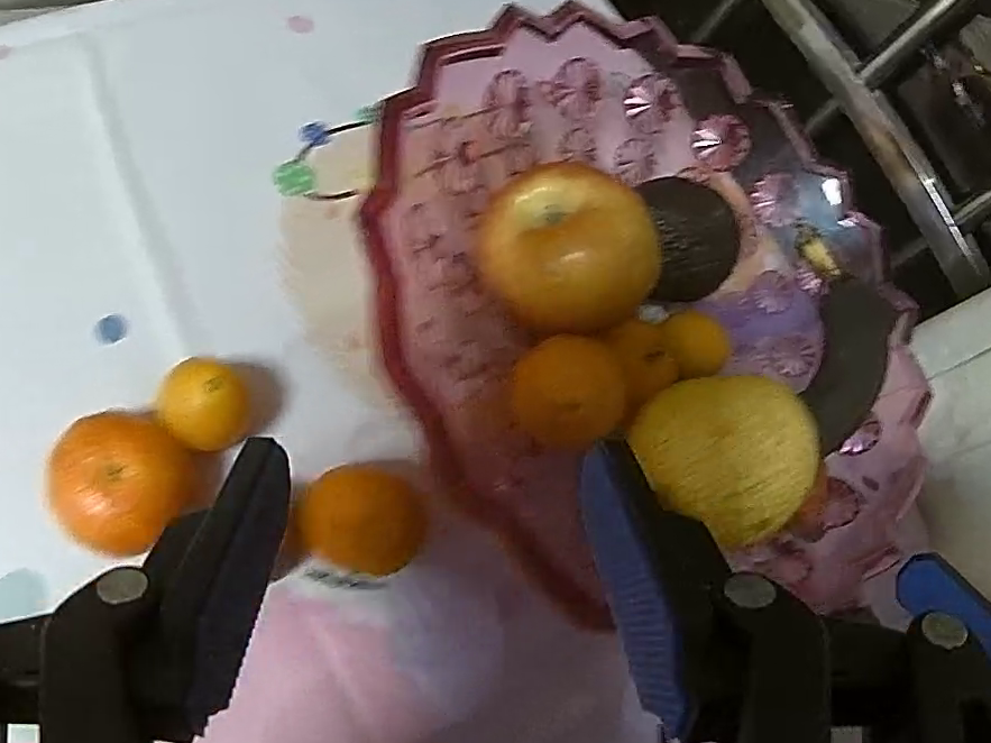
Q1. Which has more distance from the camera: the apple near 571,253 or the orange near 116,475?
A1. apple

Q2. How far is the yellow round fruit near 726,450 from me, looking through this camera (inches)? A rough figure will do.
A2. 8

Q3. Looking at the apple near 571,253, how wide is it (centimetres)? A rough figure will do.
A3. 6

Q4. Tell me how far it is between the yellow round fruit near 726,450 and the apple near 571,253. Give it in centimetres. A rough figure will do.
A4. 8

